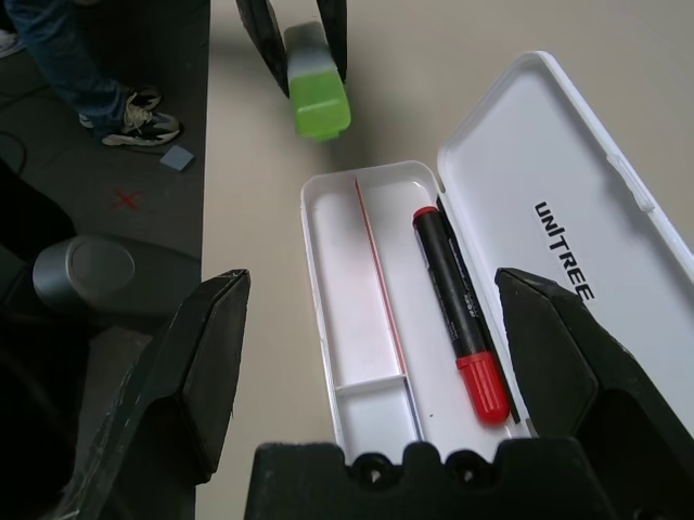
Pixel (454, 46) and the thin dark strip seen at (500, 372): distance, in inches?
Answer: 10.6in
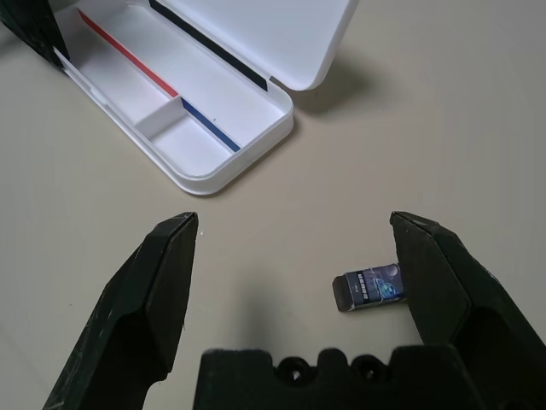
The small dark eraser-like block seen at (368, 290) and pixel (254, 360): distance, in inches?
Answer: 4.2in
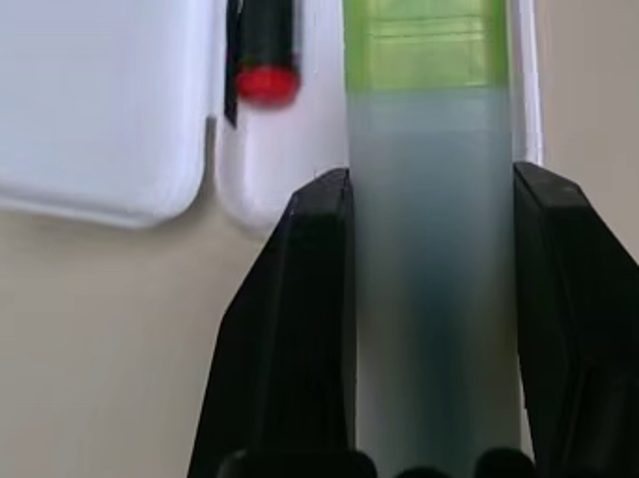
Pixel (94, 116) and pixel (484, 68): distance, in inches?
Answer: 4.3in
